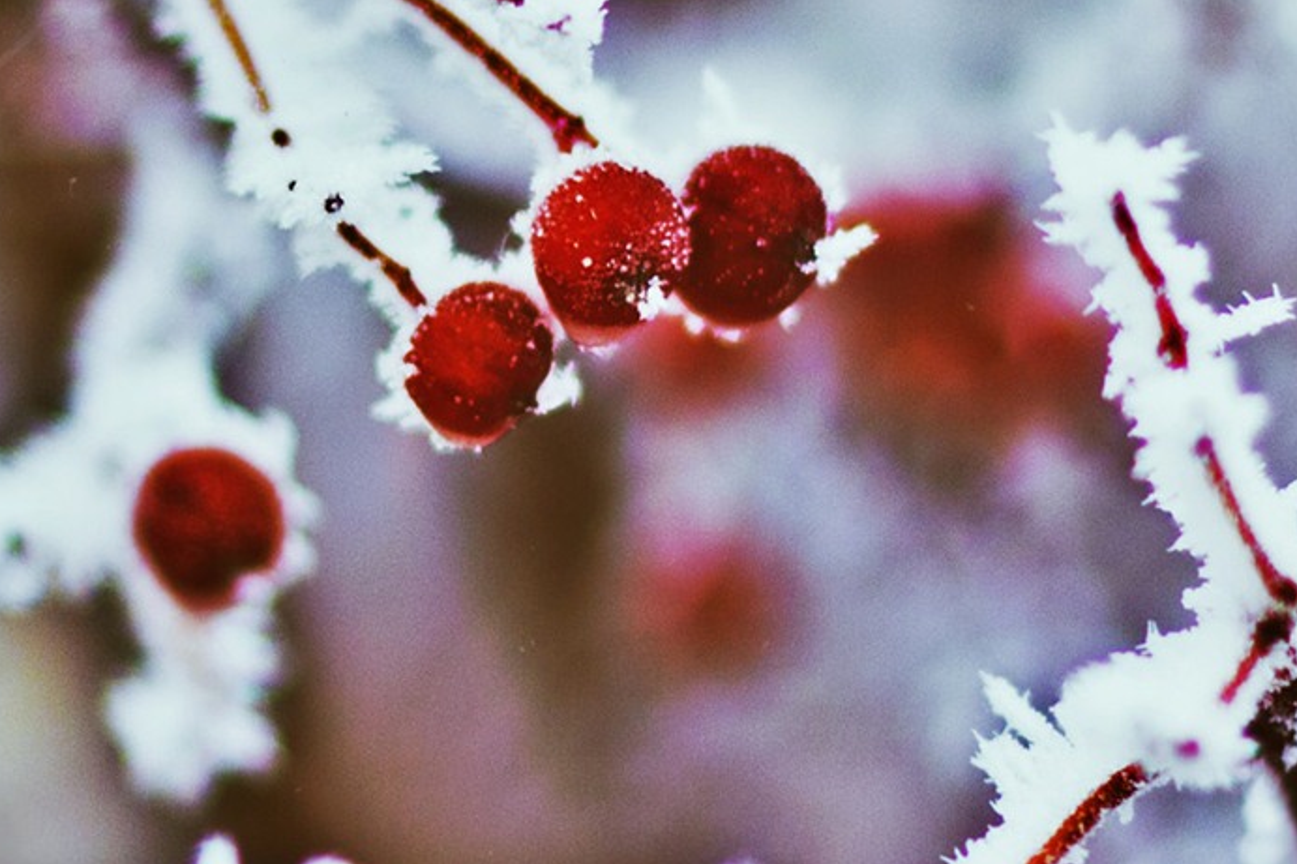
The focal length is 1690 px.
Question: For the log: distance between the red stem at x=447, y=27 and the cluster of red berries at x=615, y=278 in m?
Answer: 0.016 m.

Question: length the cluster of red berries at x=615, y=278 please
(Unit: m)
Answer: 0.024 m.

